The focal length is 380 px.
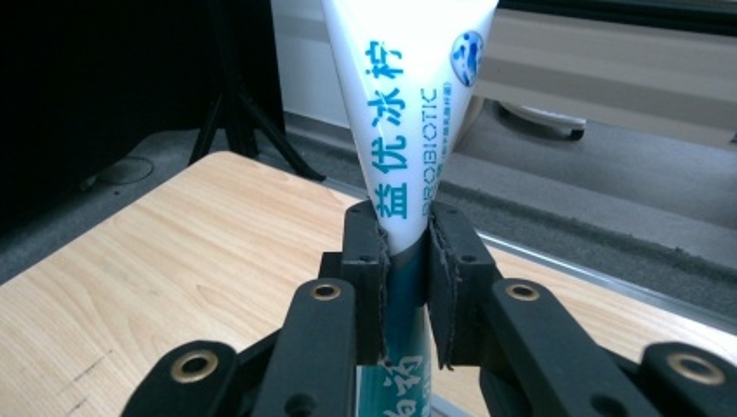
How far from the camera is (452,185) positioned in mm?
1447

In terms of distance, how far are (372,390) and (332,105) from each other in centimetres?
157.4

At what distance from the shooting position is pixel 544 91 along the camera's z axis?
1.176 metres

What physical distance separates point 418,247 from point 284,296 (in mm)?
274

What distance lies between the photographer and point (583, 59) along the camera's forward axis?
107.5 cm

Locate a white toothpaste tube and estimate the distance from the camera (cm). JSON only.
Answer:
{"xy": [409, 105], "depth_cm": 8.1}

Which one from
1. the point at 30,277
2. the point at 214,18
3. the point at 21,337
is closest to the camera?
the point at 21,337

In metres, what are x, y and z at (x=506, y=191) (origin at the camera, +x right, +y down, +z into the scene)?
(0.520, -0.061, 1.413)

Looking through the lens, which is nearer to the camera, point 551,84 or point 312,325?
point 312,325

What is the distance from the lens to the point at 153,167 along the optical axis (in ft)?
4.840

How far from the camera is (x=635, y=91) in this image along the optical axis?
1060 mm

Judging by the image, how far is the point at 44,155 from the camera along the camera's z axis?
1.136m

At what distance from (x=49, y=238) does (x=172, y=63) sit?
2.359ft

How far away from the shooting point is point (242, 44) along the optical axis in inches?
54.68

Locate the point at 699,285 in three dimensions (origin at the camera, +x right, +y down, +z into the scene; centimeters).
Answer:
(96.6, 22.6, 109.2)

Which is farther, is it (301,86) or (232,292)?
(301,86)

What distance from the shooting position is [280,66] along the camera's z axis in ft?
5.218

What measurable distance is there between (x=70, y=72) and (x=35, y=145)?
0.238 m
